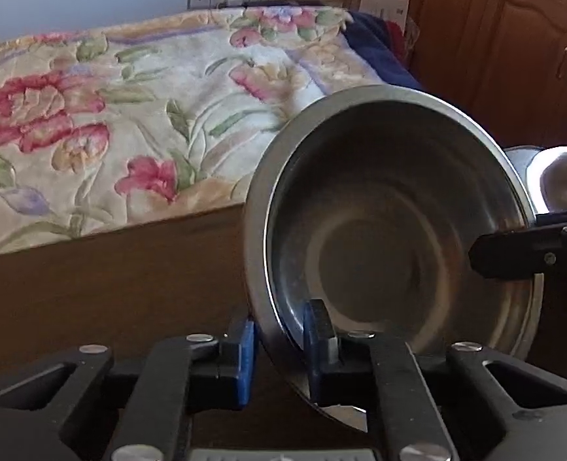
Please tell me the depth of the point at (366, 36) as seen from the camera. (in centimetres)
about 110.4 cm

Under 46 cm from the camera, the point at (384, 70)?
no

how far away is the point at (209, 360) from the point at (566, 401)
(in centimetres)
about 7.3 cm

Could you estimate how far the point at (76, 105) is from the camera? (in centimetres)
about 79.4 cm

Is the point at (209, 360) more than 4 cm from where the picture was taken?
yes

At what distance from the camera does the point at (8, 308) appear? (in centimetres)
about 19.7 cm

